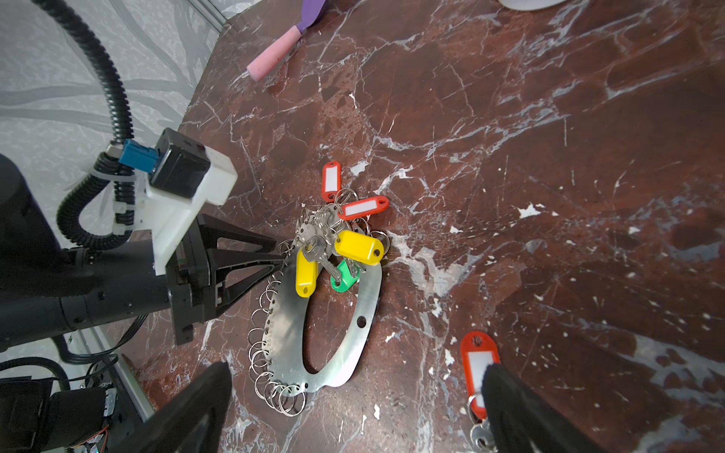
(1) left or right: which way must the red-headed key at (374, 205) be moved to line up with the gripper?
Solution: left
(2) Measured from the camera's view, what's the offset of the red-headed key at (374, 205) from the silver key at (313, 250) in left/right, up/down and forward/back?
Solution: 58 millimetres right, 40 millimetres up and 24 millimetres back
(3) In the direction the gripper is pointing, would moving 180 millimetres take the fingertips beyond the yellow key at (356, 246)? Return a boolean.
Solution: true
